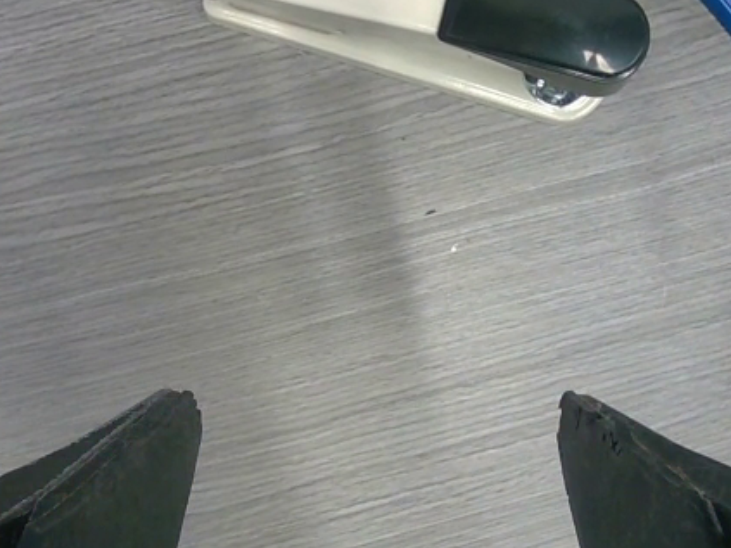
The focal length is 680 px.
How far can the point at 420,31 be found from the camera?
215 millimetres

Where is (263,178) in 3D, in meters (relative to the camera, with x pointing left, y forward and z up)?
(0.039, 0.265, 0.036)

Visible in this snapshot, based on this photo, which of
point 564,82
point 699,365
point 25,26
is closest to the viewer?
point 564,82

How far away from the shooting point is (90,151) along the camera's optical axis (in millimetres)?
262

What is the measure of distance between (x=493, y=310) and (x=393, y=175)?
0.222ft

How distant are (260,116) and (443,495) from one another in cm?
17.1

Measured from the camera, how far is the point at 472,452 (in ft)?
0.93

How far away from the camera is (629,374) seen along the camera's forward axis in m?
0.28

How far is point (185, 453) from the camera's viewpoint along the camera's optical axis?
0.454ft

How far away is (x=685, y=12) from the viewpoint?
0.868 ft

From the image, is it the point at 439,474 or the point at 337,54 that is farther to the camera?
the point at 439,474

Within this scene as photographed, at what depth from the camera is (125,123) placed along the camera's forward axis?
261mm

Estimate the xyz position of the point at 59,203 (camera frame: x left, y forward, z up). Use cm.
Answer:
(11.6, 26.3, 2.7)

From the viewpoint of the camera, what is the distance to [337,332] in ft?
0.90

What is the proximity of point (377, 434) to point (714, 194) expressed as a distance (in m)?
0.17

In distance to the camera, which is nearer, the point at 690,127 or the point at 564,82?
the point at 564,82

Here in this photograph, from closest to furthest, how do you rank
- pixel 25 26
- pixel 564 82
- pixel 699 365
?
pixel 564 82 → pixel 25 26 → pixel 699 365

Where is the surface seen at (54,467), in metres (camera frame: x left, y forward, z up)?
(0.045, 0.098, -0.028)

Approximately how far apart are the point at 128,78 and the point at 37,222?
6.5cm

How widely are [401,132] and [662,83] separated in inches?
4.13

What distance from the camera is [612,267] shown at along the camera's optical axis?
0.902 feet

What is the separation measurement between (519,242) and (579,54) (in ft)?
0.28

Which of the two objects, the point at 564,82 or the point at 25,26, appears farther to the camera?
the point at 25,26
